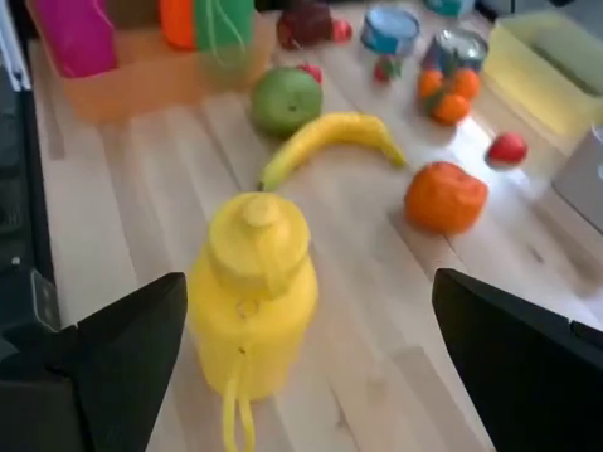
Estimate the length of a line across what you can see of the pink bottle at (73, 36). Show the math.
Physical span ≈ 7.3 cm
Edge pixels: (44, 40), (112, 33)
Span in the image = √((112 - 44)² + (40 - 33)²) = 68 px
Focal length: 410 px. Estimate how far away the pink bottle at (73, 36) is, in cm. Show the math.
Depth = focal length × physical span / span in the image = 410 × 7.3 / 68 = 44.0 cm
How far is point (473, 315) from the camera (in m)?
0.09
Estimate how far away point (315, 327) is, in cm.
35.0
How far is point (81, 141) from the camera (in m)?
0.45
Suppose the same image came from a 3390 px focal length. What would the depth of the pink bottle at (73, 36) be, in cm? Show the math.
Depth = focal length × physical span / span in the image = 3390 × 7.3 / 68 = 363.9 cm
